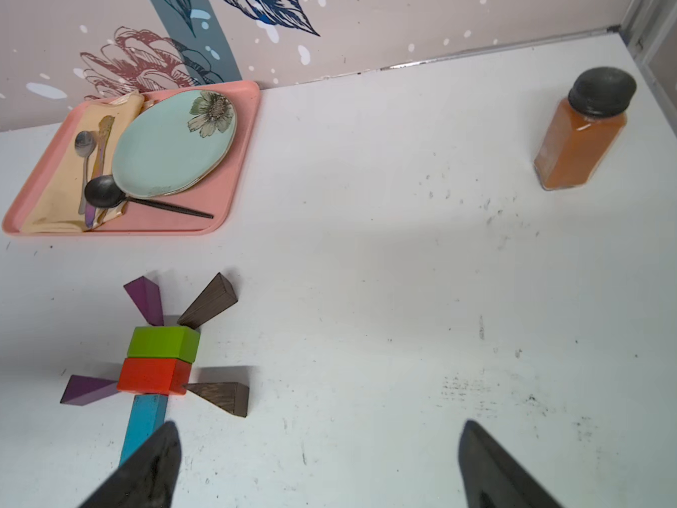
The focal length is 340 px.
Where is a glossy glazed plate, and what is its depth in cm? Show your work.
Position in the image: (164, 152)
Endpoints: (115, 183), (233, 105)
Span in the image = sqrt((233 - 115)^2 + (183 - 105)^2) = 141 px
Actual span: about 19.9 cm
Depth = focal length * actual span / span in the image = 340 * 19.9 / 141 = 48.0 cm
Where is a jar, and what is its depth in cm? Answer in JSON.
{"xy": [581, 147], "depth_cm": 30.2}
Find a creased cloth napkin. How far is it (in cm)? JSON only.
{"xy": [55, 209], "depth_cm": 49.4}
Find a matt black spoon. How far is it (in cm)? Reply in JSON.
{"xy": [105, 192], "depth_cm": 48.0}
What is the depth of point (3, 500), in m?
0.333
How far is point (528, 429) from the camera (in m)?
0.269
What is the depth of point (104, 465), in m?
0.328
